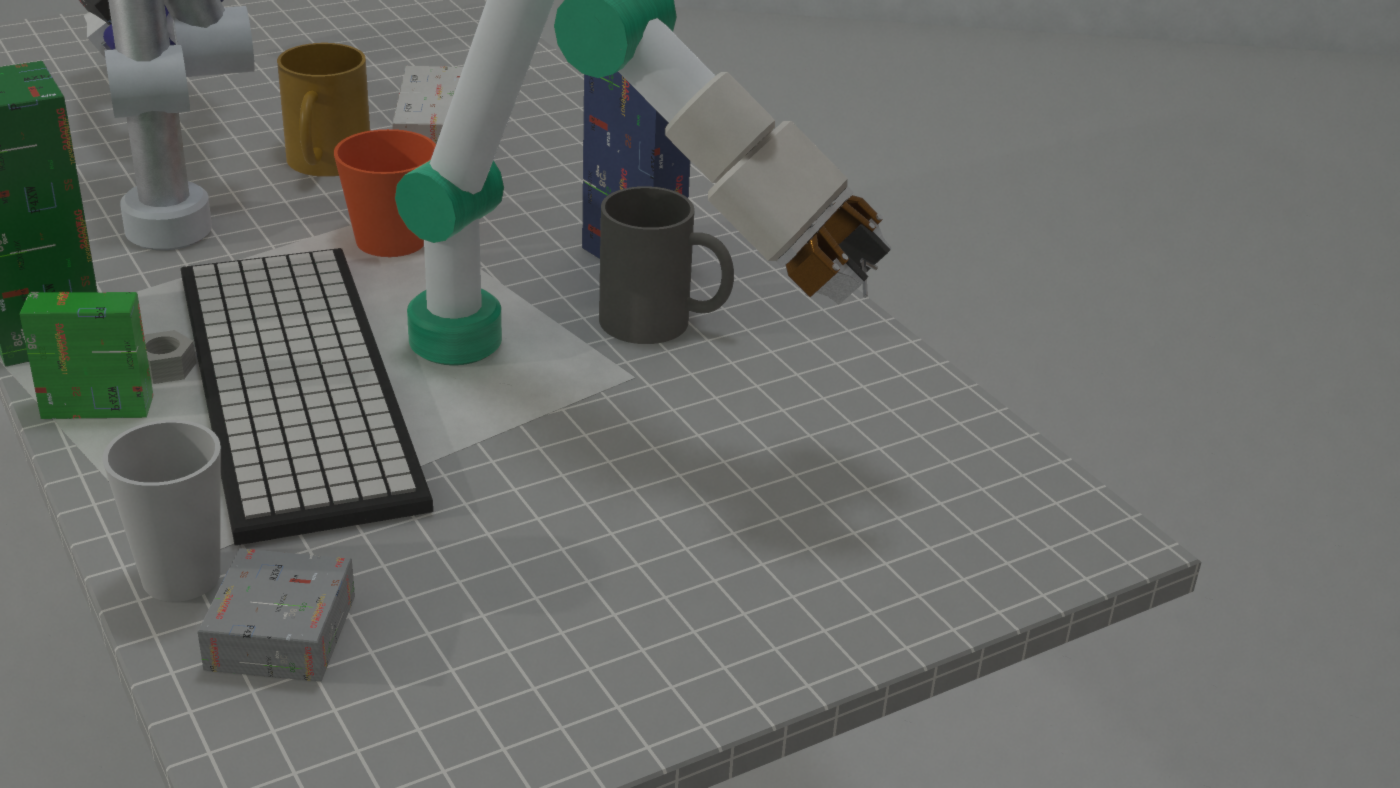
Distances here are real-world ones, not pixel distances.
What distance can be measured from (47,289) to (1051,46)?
291.3 cm

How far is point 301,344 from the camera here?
1.268 meters

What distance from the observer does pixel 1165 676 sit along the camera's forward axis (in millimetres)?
2059

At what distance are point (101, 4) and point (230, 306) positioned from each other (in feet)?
1.436

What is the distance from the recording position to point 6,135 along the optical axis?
45.94 inches

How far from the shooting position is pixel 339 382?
4.028 feet

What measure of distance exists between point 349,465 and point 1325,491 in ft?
5.527

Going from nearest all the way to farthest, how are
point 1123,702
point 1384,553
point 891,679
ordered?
point 891,679, point 1123,702, point 1384,553

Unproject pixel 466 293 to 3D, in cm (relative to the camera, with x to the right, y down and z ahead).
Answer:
(-17.5, -7.5, 126.7)

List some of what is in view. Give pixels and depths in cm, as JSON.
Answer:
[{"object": "box", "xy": [277, 615], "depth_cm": 99.4}]

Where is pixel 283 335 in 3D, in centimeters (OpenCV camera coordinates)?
(-31.6, -4.4, 128.3)

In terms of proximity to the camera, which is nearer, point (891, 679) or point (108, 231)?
point (891, 679)

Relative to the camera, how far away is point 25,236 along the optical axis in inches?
47.64

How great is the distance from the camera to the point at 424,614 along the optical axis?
1.048 meters

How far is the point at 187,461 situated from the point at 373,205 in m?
0.391

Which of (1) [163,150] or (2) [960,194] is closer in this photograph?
(1) [163,150]

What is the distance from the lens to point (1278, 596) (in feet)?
7.210

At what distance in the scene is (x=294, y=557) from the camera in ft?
3.407
